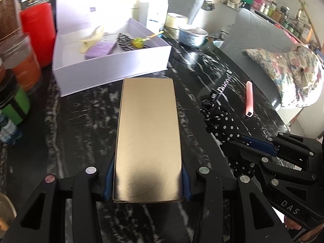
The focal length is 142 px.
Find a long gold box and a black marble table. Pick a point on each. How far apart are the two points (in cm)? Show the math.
Long gold box: at (148, 135), depth ~ 9.6 cm
Black marble table: at (72, 125), depth ~ 19.1 cm
Gap across the image ~ 11.1 cm
Depth gap = 19.1 - 9.6 = 9.5 cm
Straight-line distance = sqrt(gap across the image**2 + depth gap**2) = sqrt(11.1**2 + 9.5**2) = 14.6 cm
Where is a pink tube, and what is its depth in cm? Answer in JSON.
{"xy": [248, 97], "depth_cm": 26.6}
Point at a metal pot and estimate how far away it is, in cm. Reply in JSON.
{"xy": [192, 37], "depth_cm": 35.8}
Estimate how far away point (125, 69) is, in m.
0.253
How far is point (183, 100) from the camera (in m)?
0.248
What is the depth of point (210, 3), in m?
1.546
